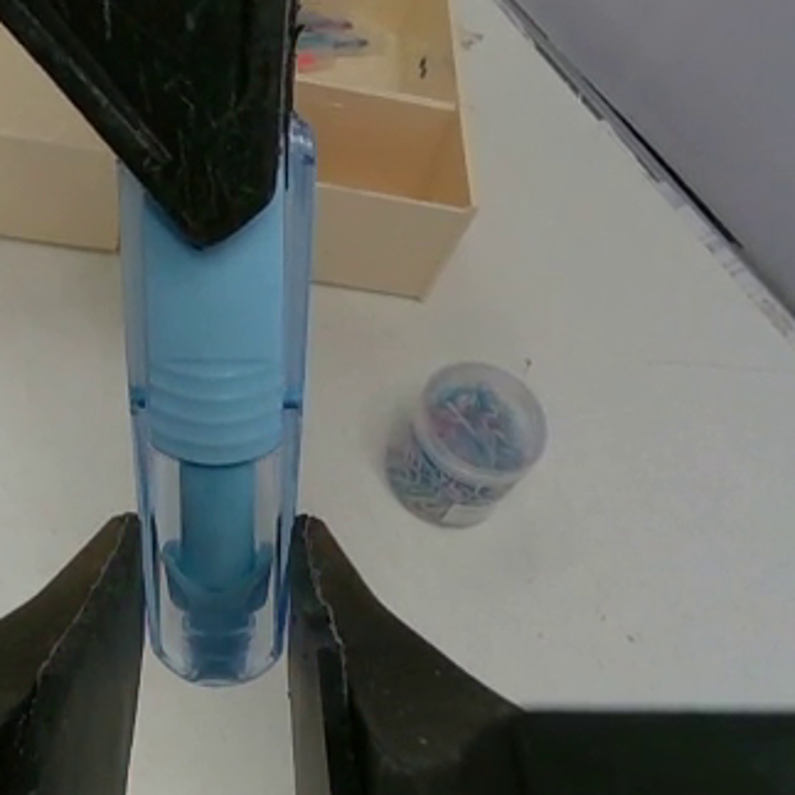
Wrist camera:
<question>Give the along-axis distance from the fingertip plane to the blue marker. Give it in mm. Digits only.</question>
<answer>14</answer>
